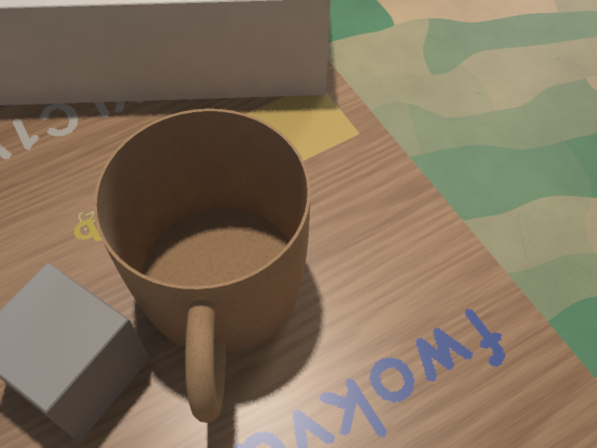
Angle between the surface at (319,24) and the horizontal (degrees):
90
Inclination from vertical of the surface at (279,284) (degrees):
1
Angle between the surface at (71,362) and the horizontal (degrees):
0
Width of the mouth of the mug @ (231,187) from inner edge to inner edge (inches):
3
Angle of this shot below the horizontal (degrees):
59
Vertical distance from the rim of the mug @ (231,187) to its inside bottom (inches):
3
